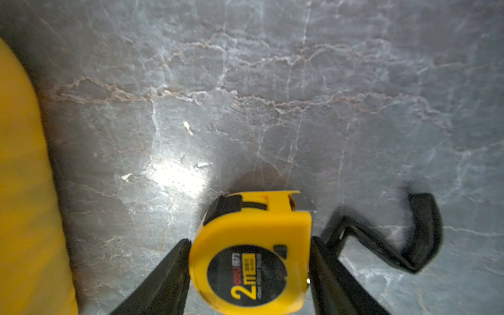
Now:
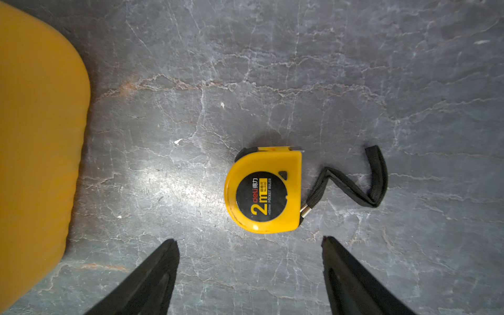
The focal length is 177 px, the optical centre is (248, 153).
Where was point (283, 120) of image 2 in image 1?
[282, 149]
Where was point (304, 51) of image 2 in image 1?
[319, 36]
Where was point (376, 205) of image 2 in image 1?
[417, 271]
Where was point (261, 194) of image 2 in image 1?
[247, 273]
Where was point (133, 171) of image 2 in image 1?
[72, 214]
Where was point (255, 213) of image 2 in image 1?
[238, 297]
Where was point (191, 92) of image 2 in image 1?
[136, 106]
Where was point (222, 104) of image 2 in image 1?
[186, 124]
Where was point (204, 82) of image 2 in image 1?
[154, 90]
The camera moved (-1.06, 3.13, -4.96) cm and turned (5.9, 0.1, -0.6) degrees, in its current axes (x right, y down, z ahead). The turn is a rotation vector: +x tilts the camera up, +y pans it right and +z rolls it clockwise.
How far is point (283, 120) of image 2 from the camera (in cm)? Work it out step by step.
Match in image 1: (282, 149)
Lens distortion: small
With the camera's turn undone = (282, 149) rotated by (-5.9, -0.1, 0.6) degrees = (282, 168)
Shift in y = 168 - 120 = 48 px
Pixels from centre = 168 - 153 = 15 px
Depth = (focal length * move down - pixels from centre * move ahead) / shift = (177 * 3.13 - 15 * (-4.96)) / 48 = (554.01 - (-74.4)) / 48 = 628.41 / 48 = 13.1 cm
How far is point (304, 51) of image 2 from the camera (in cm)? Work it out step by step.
Match in image 1: (319, 36)
Lens distortion: small, but non-square pixels can throw off triangulation
Depth by eye ~ 12.5 cm
